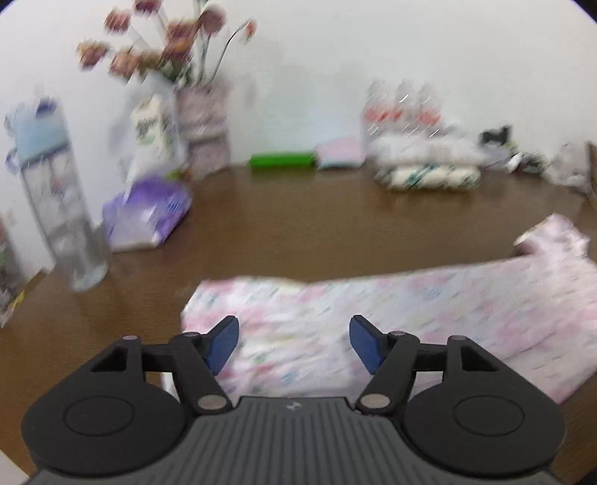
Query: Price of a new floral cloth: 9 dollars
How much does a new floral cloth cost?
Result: 9 dollars
Query: Of pixel [204, 475] and the purple packet @ [146, 213], which one is farther from the camera?
Result: The purple packet @ [146, 213] is deeper.
Query: Give me the depth of the brown table @ [299, 231]. (in inches)
Result: Looks like 13.9 in.
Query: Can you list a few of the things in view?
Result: flowers, bottles, a purple packet, cloth
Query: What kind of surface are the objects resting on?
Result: a brown tabletop
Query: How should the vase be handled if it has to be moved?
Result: gently, keeping it upright
